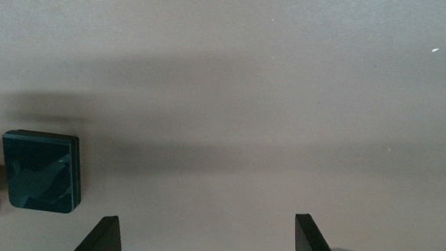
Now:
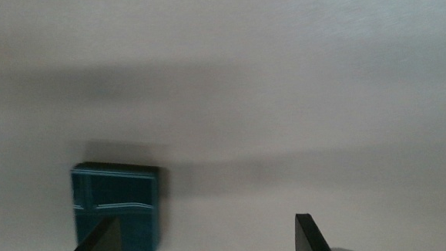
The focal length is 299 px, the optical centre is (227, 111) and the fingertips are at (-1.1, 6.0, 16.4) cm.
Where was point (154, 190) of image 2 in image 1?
[70, 155]
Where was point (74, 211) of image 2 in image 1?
[6, 171]
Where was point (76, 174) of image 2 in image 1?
[7, 138]
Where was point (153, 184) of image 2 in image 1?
[70, 150]
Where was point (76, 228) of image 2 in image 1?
[8, 187]
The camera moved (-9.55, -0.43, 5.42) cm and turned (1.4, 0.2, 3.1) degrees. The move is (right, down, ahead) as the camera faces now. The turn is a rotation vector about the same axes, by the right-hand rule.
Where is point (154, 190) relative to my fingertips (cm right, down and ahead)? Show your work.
Same point in image 1: (70, 155)
Lens distortion: small
Corrected for the turn = (70, 155) rotated by (-1.4, -0.2, -3.1) degrees = (71, 171)
Parallax in x = 71 - 154 = -83 px
Pixels from centre = 71 - 227 = -156 px
Depth = (focal length · move right - pixels from centre · move ahead) / parallax = (299 · (-9.55) - (-156) · 5.42) / (-83) = (-2855.45 - (-845.52)) / (-83) = -2009.93 / (-83) = 24.2 cm
Right of the camera = (x - centre x) · depth / focal length = (154 - 227) · 24.2 / 299 = -5.9 cm
Down from the camera = (y - centre y) · depth / focal length = (190 - 111) · 24.2 / 299 = 6.4 cm
From the fingertips = (right, down, depth) - fingertips = (-5.9, 6.4, 24.2) - (-1.1, 6.0, 16.4) = (-4.8, 0.4, 7.8) cm
Between the fingers? no
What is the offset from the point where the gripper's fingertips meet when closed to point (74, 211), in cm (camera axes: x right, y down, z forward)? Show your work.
Same point in image 1: (6, 171)
Lens distortion: small
Corrected for the turn = (6, 171) rotated by (-1.4, -0.2, -3.1) degrees = (7, 191)
Parallax in x = 7 - 74 = -67 px
Pixels from centre = 7 - 227 = -220 px
Depth = (focal length · move right - pixels from centre · move ahead) / parallax = (299 · (-9.55) - (-220) · 5.42) / (-67) = (-2855.45 - (-1192.4)) / (-67) = -1663.05 / (-67) = 24.8 cm
Right of the camera ≈ -12.8 cm
Down from the camera ≈ 8.4 cm
From the fingertips = (right, down, depth) - fingertips = (-12.8, 8.4, 24.8) - (-1.1, 6.0, 16.4) = (-11.7, 2.4, 8.4) cm
Between the fingers? no
